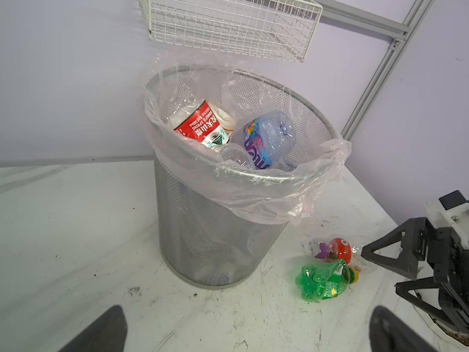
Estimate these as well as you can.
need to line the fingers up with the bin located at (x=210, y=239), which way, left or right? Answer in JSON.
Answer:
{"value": "left"}
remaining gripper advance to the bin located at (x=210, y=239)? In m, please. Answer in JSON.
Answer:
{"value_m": 0.208}
